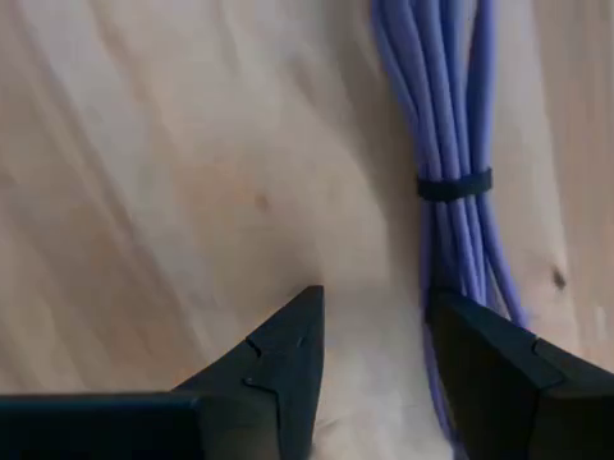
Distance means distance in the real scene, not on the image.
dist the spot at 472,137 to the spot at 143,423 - 8.9 centimetres
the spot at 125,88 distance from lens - 9.8 centimetres
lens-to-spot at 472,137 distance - 9.6 centimetres
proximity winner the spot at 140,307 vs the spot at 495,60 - The spot at 495,60
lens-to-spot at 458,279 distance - 10.6 centimetres
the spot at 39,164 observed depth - 10.5 centimetres
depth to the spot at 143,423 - 3.6 centimetres
